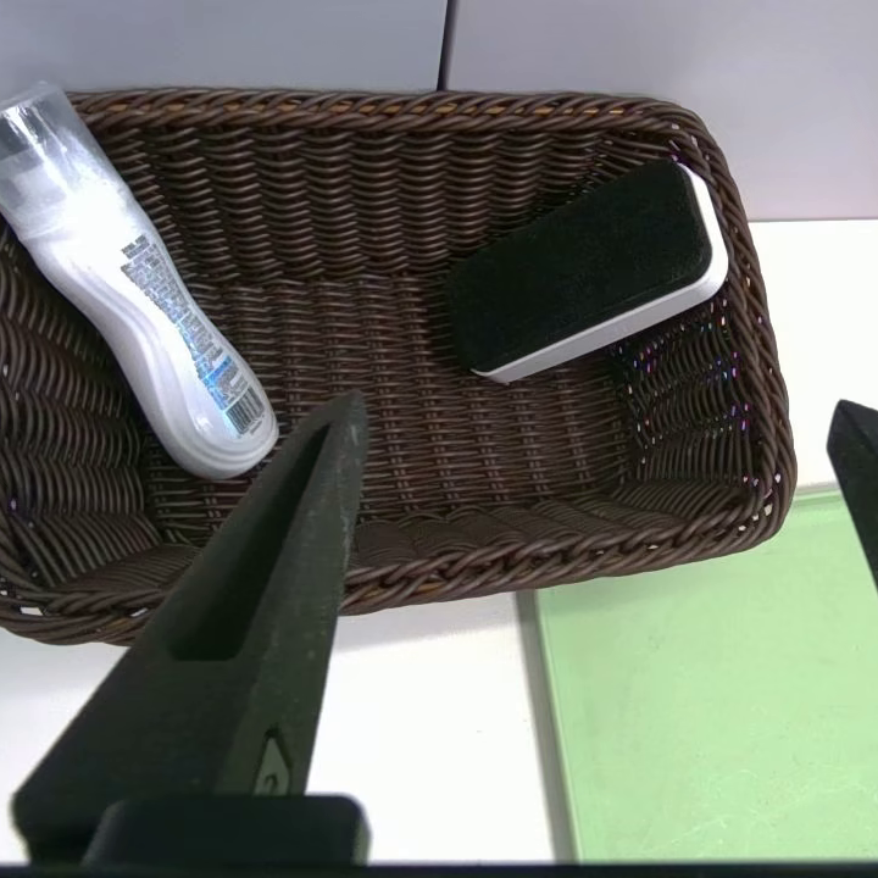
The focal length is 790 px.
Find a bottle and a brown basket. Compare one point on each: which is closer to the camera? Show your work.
Bottle: pixel (28, 150), depth ≈ 25.7 cm
Brown basket: pixel (609, 467), depth ≈ 39.2 cm
Depths: 25.7 < 39.2
Closer: bottle
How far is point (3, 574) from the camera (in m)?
0.243
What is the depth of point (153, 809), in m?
0.060
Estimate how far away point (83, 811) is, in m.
0.061
